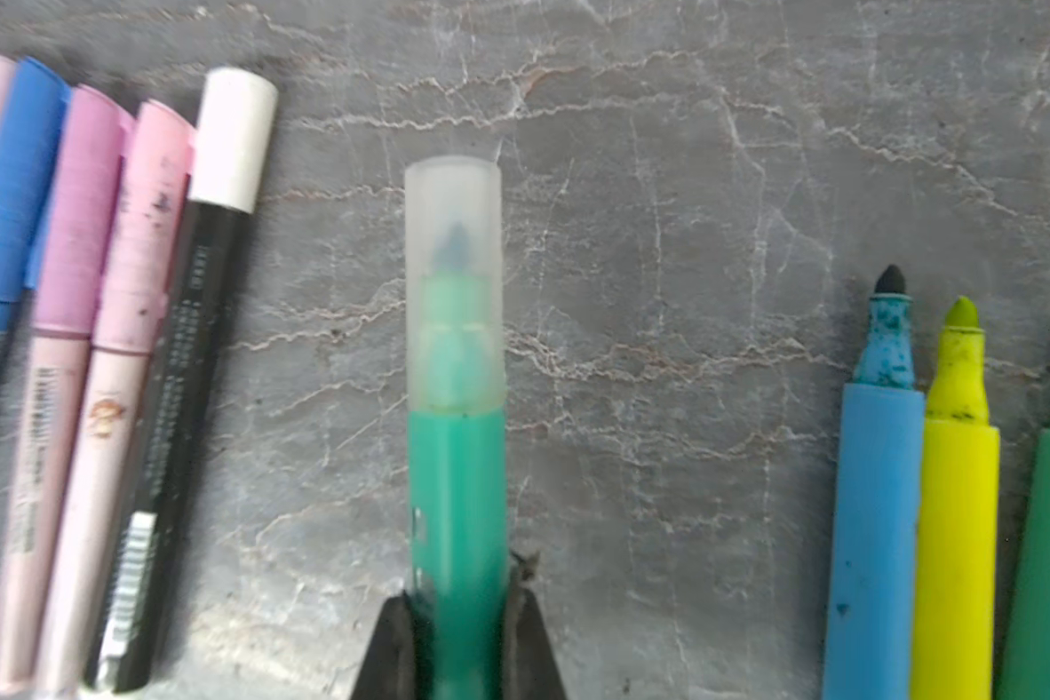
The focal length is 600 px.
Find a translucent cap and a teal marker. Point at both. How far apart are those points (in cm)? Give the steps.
Translucent cap: pixel (452, 277), depth ≈ 8.8 cm
Teal marker: pixel (458, 499), depth ≈ 8.5 cm
Difference in the image plane ≈ 2.9 cm
Depth difference = 8.8 - 8.5 = 0.3 cm
Straight-line distance = sqrt(difference in the image plane^2 + depth difference^2) = sqrt(2.9^2 + 0.3^2) = 2.9 cm
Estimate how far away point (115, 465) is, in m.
0.144
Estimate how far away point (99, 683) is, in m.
0.134
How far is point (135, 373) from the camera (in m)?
0.146
